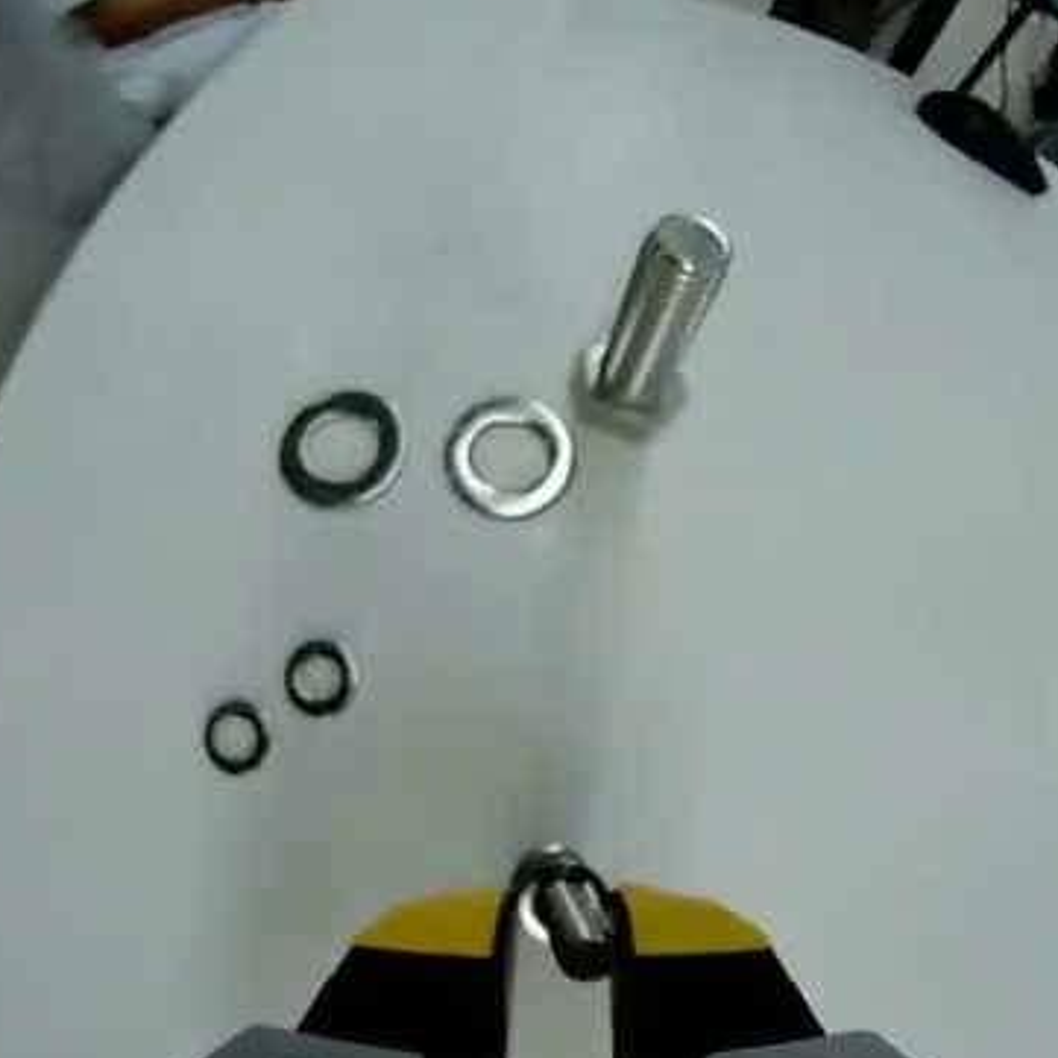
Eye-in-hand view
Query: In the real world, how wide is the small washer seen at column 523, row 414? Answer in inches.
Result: Maybe 1.3 inches.
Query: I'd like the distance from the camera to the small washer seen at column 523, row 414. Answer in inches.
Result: The small washer seen at column 523, row 414 sits about 6.5 inches away.
